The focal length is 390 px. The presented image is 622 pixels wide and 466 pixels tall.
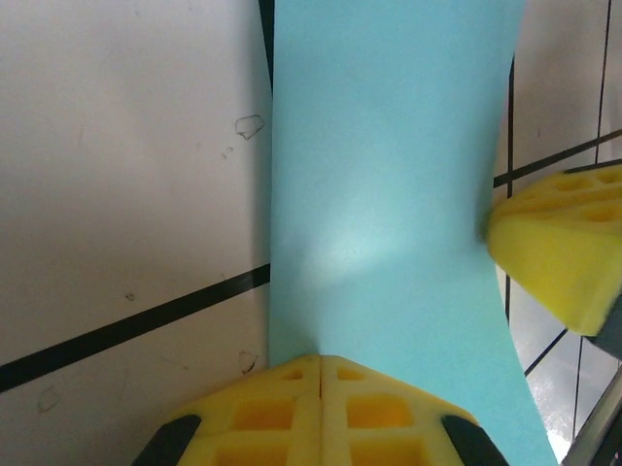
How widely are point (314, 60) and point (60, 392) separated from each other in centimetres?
7.7

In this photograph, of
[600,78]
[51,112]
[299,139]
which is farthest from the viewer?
[600,78]

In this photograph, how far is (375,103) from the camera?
0.307 ft

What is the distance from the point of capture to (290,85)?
0.078 meters

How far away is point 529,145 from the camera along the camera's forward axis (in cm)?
15.1

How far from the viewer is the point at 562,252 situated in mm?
109

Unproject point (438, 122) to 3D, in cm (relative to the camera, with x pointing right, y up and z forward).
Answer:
(3.8, 3.3, 11.1)

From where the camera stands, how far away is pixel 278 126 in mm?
78

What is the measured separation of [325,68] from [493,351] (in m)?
0.132

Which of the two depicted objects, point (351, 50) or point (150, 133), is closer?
point (150, 133)

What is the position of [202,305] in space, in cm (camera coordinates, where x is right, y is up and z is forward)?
(-2.0, -1.3, 7.3)

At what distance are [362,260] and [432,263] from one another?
0.104ft

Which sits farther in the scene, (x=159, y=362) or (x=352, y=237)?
(x=352, y=237)

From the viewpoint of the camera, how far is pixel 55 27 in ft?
0.173

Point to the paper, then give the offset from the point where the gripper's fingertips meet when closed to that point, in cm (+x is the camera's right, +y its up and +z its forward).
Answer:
(389, 194), offset (2.0, 4.5, 0.8)

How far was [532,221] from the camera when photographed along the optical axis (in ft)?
0.379

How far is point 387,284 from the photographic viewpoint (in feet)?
0.351

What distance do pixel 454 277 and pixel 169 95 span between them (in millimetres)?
103
